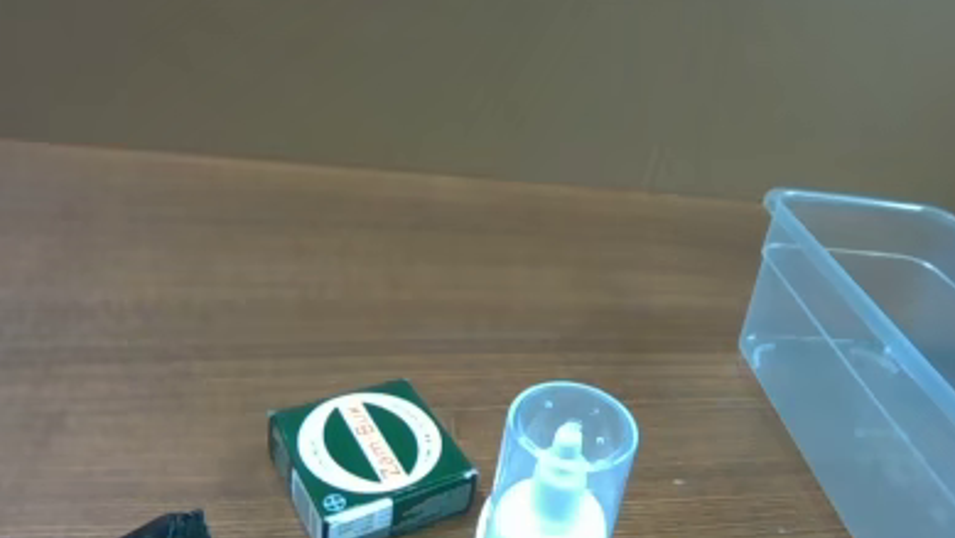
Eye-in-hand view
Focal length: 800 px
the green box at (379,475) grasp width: 6.4 cm.
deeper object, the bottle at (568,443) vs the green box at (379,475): The green box.
